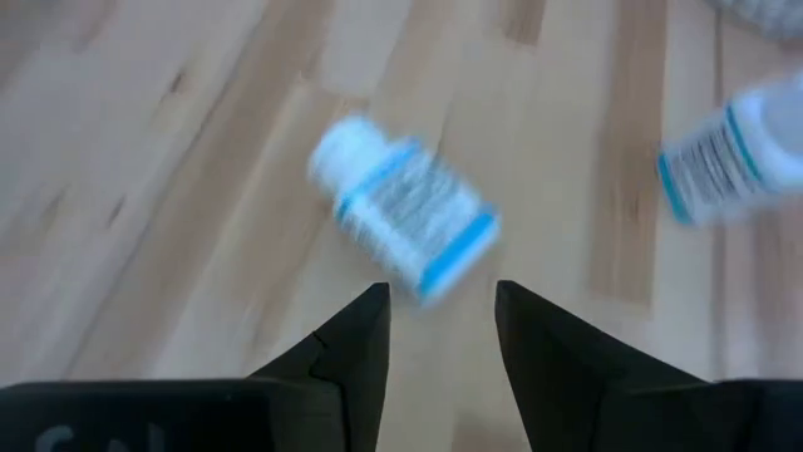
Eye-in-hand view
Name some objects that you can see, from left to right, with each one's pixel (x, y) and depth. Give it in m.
white pill bottle: [418, 219], 0.171 m
white pill bottle: [748, 156], 0.190 m

